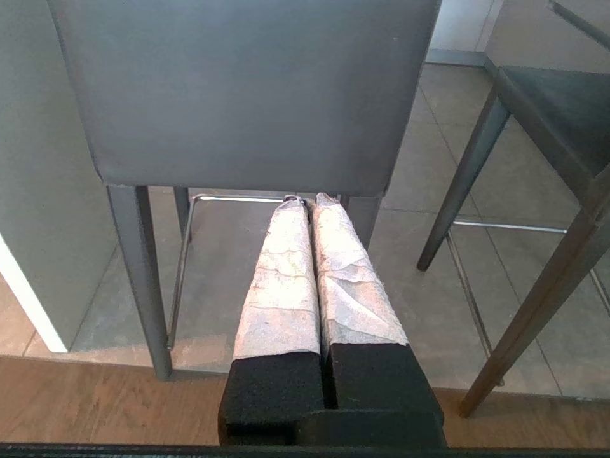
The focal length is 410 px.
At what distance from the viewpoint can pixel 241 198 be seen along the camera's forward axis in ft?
4.24

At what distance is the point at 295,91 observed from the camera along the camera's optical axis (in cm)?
41.9

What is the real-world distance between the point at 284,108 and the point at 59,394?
762 mm

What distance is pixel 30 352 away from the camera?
84.7 cm

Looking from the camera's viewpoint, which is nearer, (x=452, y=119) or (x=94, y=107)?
(x=94, y=107)

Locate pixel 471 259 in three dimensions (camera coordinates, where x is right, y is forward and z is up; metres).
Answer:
(0.470, 1.206, -0.086)

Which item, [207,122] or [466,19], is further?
[466,19]

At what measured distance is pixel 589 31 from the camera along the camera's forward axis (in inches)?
56.99

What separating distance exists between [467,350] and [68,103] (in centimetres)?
102.9

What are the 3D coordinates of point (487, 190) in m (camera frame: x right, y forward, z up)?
(0.620, 1.453, 0.131)

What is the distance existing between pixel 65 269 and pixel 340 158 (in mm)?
668

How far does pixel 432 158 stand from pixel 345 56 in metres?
1.25

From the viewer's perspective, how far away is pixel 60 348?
0.84 meters

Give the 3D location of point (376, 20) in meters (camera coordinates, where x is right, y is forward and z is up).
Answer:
(0.064, 0.375, 0.187)

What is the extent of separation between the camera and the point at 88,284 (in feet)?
3.08

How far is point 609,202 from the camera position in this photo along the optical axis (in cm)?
52.0

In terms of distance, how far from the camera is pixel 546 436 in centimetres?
86.0

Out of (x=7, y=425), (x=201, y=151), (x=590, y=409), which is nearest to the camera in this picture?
(x=201, y=151)

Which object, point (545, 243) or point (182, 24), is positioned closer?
point (182, 24)

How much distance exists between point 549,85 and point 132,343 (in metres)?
0.96

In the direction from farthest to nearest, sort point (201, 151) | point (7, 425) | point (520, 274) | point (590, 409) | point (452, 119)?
point (452, 119) > point (520, 274) > point (590, 409) > point (7, 425) > point (201, 151)

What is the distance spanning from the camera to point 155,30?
36.8 centimetres

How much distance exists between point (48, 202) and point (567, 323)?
1227 mm
